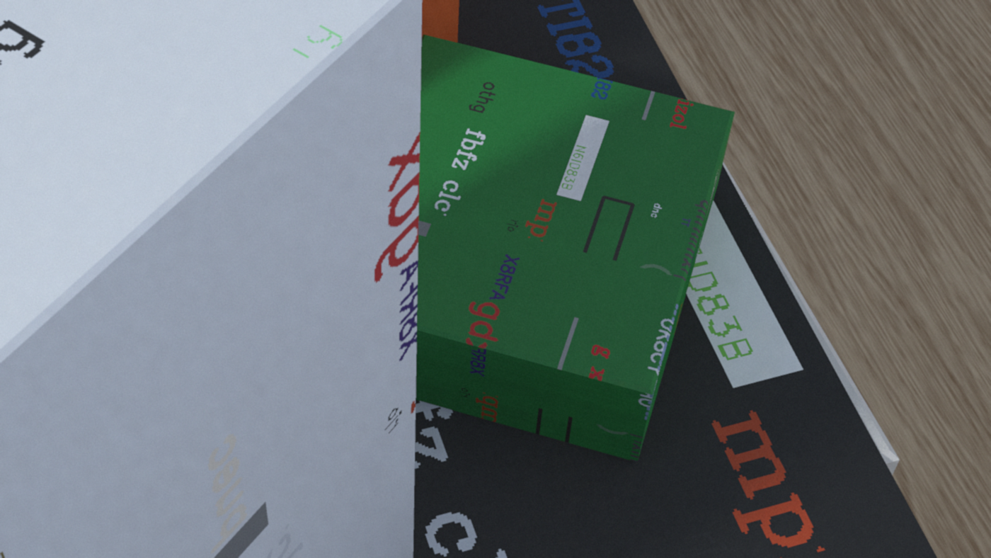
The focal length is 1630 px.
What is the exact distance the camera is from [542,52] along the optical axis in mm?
435

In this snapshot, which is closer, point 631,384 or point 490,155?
point 631,384

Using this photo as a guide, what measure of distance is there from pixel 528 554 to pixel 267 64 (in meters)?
0.17

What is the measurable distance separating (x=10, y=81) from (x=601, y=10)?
0.27 m

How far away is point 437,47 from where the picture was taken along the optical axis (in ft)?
1.29

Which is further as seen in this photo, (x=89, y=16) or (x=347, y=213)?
(x=347, y=213)

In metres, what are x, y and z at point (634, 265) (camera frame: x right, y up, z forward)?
(0.030, 0.003, 0.356)

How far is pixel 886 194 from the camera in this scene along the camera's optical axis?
1.52 m

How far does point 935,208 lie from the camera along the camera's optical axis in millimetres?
1516

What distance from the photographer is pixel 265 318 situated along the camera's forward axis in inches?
8.79

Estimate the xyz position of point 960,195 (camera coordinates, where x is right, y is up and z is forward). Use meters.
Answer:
(0.435, 0.079, 1.528)

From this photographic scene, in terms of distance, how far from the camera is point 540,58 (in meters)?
0.43

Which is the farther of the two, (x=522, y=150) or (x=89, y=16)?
(x=522, y=150)

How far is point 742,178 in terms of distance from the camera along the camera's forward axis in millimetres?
1528

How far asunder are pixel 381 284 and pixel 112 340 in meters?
0.07

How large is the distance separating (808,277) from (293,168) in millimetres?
1288

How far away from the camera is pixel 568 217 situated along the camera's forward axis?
0.36 metres
